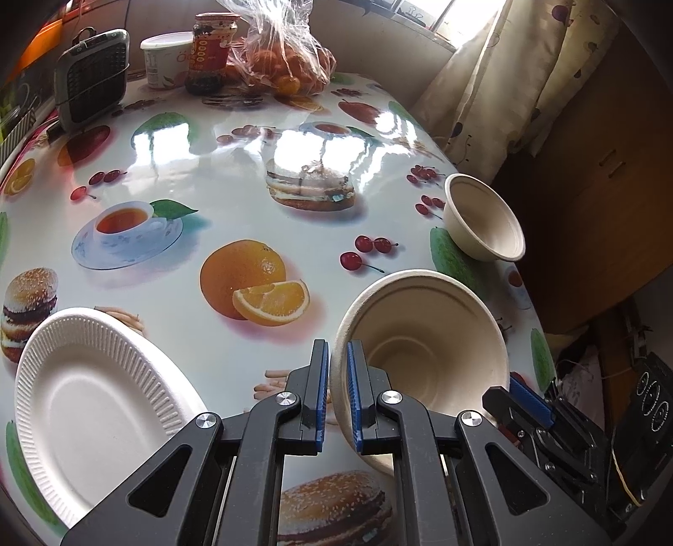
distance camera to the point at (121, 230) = 0.156 metres
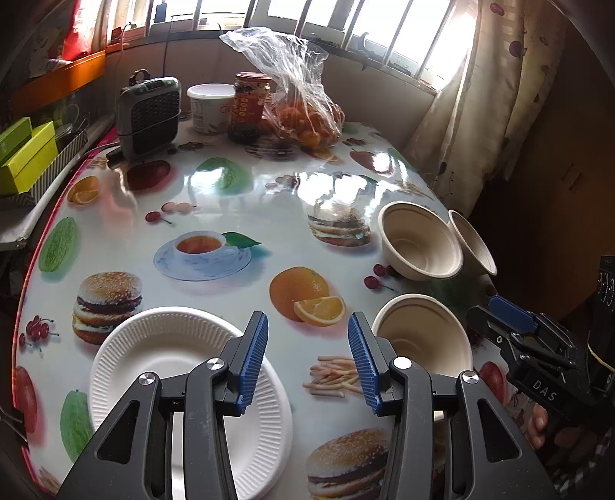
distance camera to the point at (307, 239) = 0.293 metres
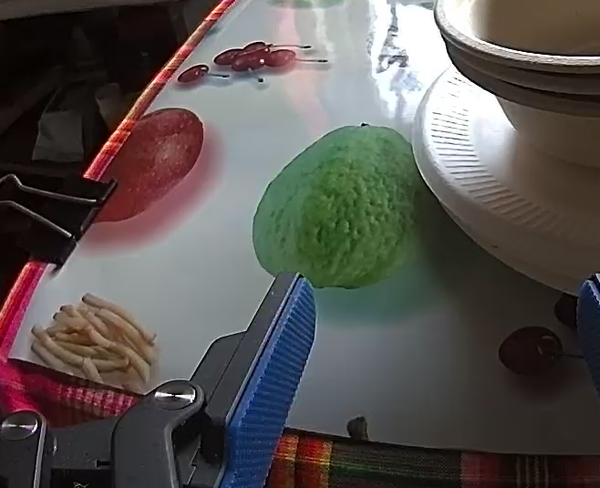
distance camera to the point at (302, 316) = 0.120 metres
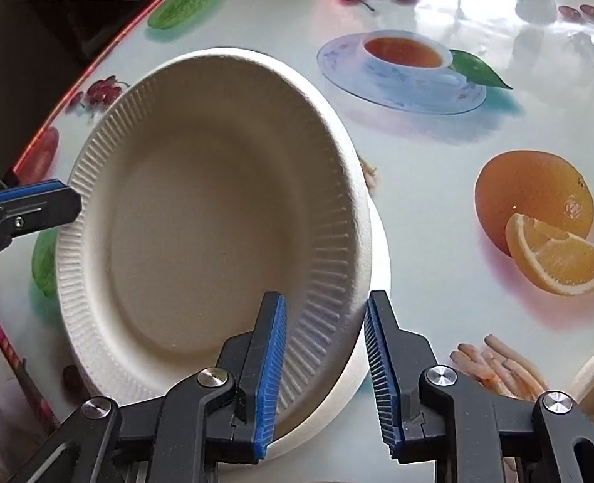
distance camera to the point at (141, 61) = 0.282 metres
